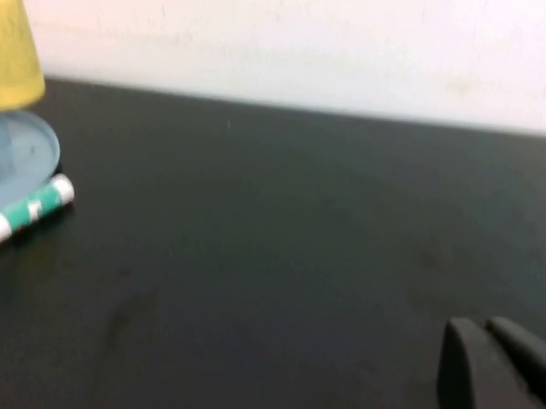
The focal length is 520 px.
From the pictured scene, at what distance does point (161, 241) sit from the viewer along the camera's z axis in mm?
378

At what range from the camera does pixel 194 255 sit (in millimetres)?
373

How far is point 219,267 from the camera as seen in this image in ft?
1.207

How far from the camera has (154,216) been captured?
39.7 cm

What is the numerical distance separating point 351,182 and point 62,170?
24.5 cm

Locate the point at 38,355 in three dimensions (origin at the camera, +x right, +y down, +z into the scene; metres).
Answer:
(-0.131, 0.085, 0.294)

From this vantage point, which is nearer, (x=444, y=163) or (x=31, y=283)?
(x=31, y=283)

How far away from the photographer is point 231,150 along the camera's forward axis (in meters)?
0.481

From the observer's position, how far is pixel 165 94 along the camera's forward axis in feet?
1.758

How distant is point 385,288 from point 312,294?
56 millimetres

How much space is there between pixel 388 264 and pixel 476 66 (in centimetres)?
26.9

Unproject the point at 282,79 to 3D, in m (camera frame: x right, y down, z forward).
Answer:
(0.010, -0.131, 0.551)

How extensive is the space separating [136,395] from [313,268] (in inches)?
6.06

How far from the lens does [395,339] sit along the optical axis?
346 millimetres

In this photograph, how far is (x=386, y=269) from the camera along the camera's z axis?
0.395 meters

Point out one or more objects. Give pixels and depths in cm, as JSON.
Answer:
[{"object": "stand", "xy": [26, 157], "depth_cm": 41.3}]

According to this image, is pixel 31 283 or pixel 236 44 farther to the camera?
pixel 236 44
